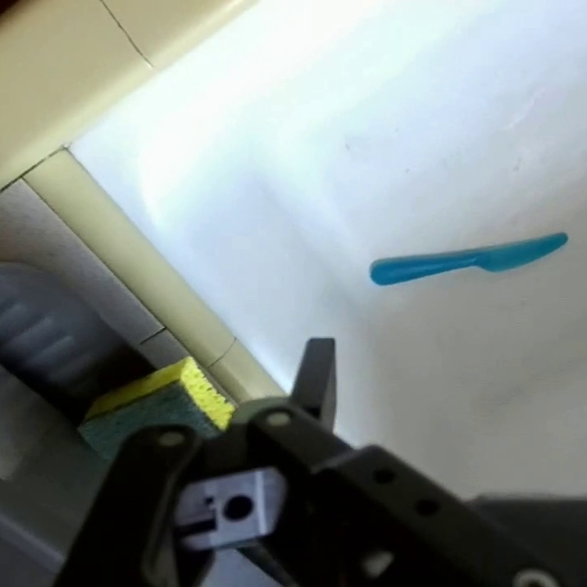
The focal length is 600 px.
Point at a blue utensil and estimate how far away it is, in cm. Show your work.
Position in the image: (505, 257)
Edges: (371, 275), (559, 248)
Size in the image = sqrt((559 - 371)^2 + (275 - 248)^2) = 190 px
Actual size: about 16.5 cm
Distance from the camera = focal length * actual size / size in the image = 600 * 16.5 / 190 = 52.1 cm
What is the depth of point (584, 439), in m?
0.575
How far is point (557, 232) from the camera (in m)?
0.514
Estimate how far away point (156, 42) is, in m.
0.260
